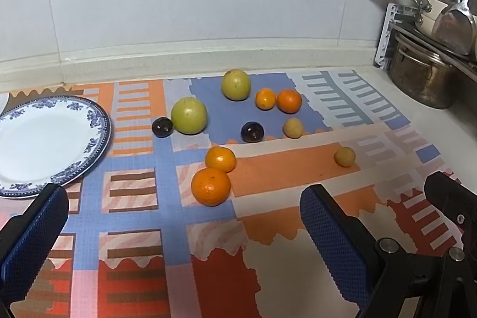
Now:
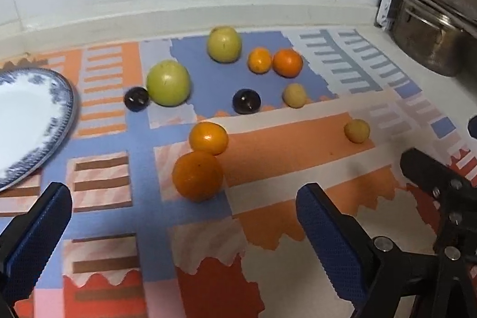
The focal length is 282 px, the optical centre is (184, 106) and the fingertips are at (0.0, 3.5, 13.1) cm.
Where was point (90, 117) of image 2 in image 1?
[123, 140]
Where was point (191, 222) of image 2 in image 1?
[205, 222]
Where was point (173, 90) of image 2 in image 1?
[193, 121]
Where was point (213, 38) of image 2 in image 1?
[227, 79]
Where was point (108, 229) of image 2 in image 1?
[138, 226]
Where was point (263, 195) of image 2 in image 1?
[262, 204]
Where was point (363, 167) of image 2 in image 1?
[348, 185]
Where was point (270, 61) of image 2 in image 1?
[274, 99]
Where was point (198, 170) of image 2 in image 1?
[211, 182]
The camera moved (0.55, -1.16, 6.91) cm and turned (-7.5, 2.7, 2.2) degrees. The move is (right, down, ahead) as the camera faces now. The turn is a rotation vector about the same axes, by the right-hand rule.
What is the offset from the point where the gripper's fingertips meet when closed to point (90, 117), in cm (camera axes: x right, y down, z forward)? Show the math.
Same point in image 1: (123, 140)
Lens distortion: too large to triangulate
Depth by eye ≈ 30.4 cm
Right of the camera ≈ -10.5 cm
Down from the camera ≈ 1.3 cm
From the fingertips = (right, down, depth) − fingertips = (-10.5, 1.3, 30.4) − (0.0, 3.5, 13.1) = (-10.5, -2.2, 17.3) cm
Between the fingers? no
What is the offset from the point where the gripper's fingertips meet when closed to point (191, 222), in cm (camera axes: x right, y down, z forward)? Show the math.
Same point in image 1: (205, 222)
Lens distortion: small
With the camera's turn undone = (205, 222) rotated by (7.5, -2.7, -2.2) degrees = (195, 180)
Shift in y = 180 − 222 = -42 px
Pixels from centre = 180 − 106 = 74 px
Depth = (focal length × move down − pixels from centre × move ahead) / shift = (282 × (-1.16) − 74 × 6.91) / (-42) = (-327.12 − 511.34) / (-42) = -838.46 / (-42) = 20.0 cm
Right of the camera ≈ 0.6 cm
Down from the camera ≈ 8.8 cm
From the fingertips = (right, down, depth) − fingertips = (0.6, 8.8, 20.0) − (0.0, 3.5, 13.1) = (0.6, 5.3, 6.9) cm
Between the fingers? no
